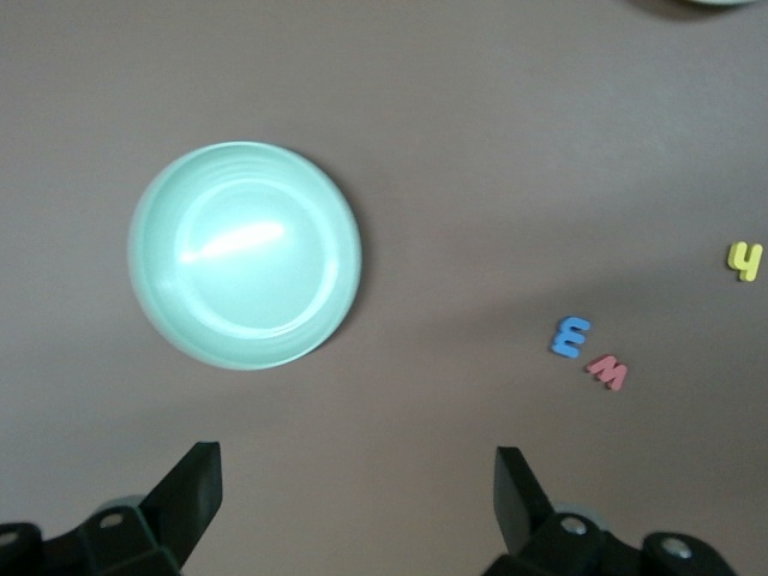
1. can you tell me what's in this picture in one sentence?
a pale green plate and three small colourful letter shapes lie on a plain grey-brown surface, with a black gripper at the bottom and part of another pale object at the top right.
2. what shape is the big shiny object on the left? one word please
round
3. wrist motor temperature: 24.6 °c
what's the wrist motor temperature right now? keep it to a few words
24.6 °c
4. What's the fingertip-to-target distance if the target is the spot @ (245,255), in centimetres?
30.3
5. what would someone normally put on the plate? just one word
food
